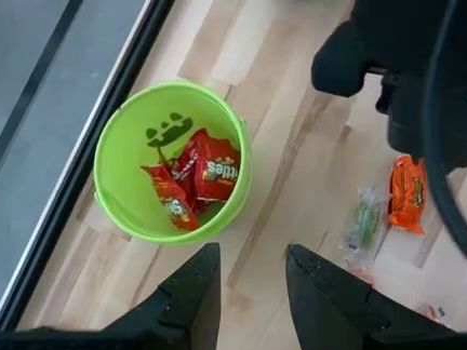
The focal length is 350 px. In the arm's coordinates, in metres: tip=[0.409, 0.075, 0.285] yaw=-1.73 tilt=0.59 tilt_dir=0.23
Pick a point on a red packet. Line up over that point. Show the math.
Red packet: pixel (217, 163)
Spot straight below the gripper: (297, 263)
Gap right in the picture ≈ -0.073 m
Gap up in the picture ≈ 0.101 m
Picture right, in the arm's axes = (cos(yaw), sin(yaw)) = (cos(-1.73), sin(-1.73)) = (-0.159, -0.987)
Picture up, in the arm's axes = (-sin(yaw), cos(yaw)) = (0.987, -0.159)
Move = gap right × picture right + gap up × picture up = -0.073 × (-0.159, -0.987) + 0.101 × (0.987, -0.159) = (0.111, 0.056) m
New position = tip + move = (0.409, 0.075) + (0.111, 0.056) = (0.520, 0.131) m
Distance to move = √(0.111² + 0.056²) = 0.124 m
Already lined up (within 0.02 m)? 0.124 ≥ 0.02, so no
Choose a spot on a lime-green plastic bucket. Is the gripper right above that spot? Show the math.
Lime-green plastic bucket: pixel (177, 107)
Spot straight below the gripper: (297, 263)
Gap right in the picture ≈ -0.111 m
Gap up in the picture ≈ 0.158 m
Picture right, in the arm's axes = (cos(yaw), sin(yaw)) = (cos(-1.73), sin(-1.73)) = (-0.159, -0.987)
Picture up, in the arm's axes = (-sin(yaw), cos(yaw)) = (0.987, -0.159)
Move = gap right × picture right + gap up × picture up = -0.111 × (-0.159, -0.987) + 0.158 × (0.987, -0.159) = (0.174, 0.084) m
New position = tip + move = (0.409, 0.075) + (0.174, 0.084) = (0.583, 0.159) m
Distance to move = √(0.174² + 0.084²) = 0.193 m
Lined up (within 0.02 m)? 0.193 ≥ 0.02, so no
